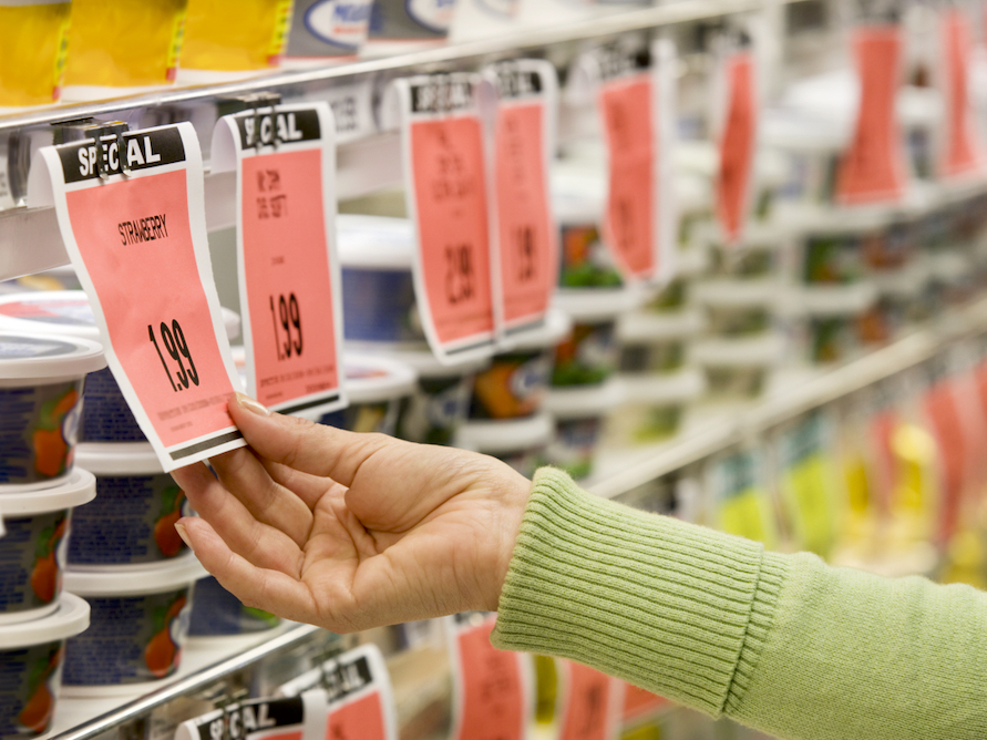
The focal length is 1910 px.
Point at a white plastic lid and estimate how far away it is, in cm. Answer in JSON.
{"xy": [51, 315], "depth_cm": 88.7}
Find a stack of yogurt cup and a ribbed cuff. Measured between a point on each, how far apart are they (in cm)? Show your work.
Stack of yogurt cup: pixel (115, 523), depth ≈ 89.4 cm
Ribbed cuff: pixel (636, 595), depth ≈ 89.3 cm
Difference in the image plane ≈ 24.6 cm
Depth difference = 89.4 - 89.3 = 0.1 cm
Distance = sqrt(difference in the image plane^2 + depth difference^2) = sqrt(24.6^2 + 0.1^2) = 24.6 cm
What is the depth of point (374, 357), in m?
1.04
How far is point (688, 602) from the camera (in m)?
0.90
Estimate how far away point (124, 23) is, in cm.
82.9
